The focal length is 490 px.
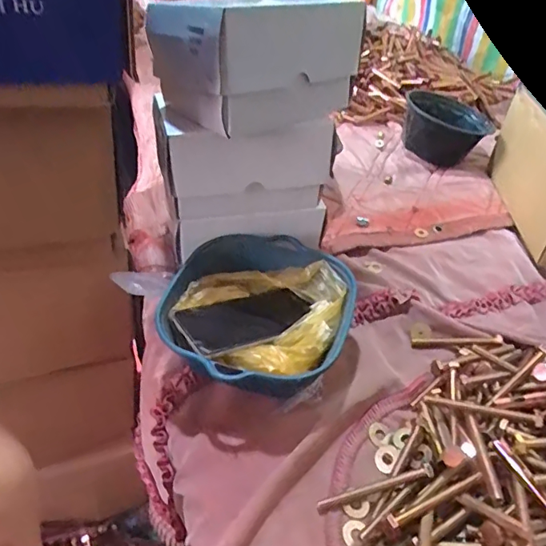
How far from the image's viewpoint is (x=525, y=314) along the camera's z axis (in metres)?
0.627

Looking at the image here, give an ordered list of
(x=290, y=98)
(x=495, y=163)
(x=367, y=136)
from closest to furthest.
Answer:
(x=290, y=98)
(x=495, y=163)
(x=367, y=136)

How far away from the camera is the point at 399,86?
106.6 cm

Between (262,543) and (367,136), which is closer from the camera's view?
(262,543)

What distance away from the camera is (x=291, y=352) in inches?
18.95

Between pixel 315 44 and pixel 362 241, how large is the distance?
301 mm

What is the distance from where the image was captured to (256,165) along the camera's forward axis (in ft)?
1.697

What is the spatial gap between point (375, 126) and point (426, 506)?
2.504 ft

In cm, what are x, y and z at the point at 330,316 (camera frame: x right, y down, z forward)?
(5.9, 4.5, 50.6)

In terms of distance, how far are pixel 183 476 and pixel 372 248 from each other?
1.284 feet

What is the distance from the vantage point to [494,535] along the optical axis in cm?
37.8

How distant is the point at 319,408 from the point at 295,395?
2.8cm

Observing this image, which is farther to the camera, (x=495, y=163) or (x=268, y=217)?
(x=495, y=163)

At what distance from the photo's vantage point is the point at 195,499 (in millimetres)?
430

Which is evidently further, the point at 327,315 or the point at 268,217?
the point at 268,217

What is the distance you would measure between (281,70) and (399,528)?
0.424 m

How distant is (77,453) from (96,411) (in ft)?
0.295

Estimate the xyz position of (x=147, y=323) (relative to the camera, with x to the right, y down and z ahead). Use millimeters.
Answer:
(-145, 58, 570)

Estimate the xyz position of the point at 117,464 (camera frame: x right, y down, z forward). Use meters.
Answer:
(-0.242, 0.298, 0.766)

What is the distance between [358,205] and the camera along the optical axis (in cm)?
76.6

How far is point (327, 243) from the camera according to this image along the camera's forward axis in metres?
0.695

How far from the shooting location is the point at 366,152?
0.905 metres

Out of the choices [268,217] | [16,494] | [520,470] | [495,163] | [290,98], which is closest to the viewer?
[16,494]
